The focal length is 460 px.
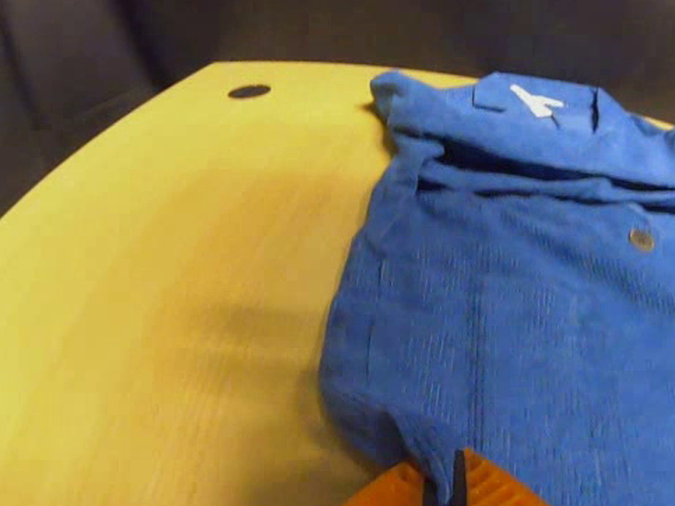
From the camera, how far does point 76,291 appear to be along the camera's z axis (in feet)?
0.90

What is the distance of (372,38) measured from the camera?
0.56 metres

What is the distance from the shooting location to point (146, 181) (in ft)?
1.23

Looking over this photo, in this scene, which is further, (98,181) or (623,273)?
(98,181)

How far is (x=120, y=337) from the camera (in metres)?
0.24

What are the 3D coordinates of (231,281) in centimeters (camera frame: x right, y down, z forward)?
(-6.6, 1.8, 26.9)

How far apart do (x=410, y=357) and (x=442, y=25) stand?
0.51 m

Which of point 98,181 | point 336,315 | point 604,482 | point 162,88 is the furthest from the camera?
point 162,88

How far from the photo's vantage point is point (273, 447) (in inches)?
7.27

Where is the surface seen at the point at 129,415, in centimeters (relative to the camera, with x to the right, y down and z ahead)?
(-11.4, 8.9, 20.1)

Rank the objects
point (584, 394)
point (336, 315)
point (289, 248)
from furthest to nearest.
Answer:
point (289, 248), point (336, 315), point (584, 394)

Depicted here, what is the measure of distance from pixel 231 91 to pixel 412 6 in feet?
0.86

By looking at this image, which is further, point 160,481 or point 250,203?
point 250,203

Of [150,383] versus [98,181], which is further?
[98,181]

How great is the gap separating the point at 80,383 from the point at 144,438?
0.198 feet

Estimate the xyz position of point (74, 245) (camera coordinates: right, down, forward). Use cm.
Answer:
(-21.2, -1.4, 31.2)

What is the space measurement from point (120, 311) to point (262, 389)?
115 millimetres

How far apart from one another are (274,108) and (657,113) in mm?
512

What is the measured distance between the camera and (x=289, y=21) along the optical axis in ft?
1.84

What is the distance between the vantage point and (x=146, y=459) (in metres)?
0.18

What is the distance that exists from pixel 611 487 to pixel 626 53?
599mm

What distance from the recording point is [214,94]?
1.757 ft

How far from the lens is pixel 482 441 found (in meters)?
0.17
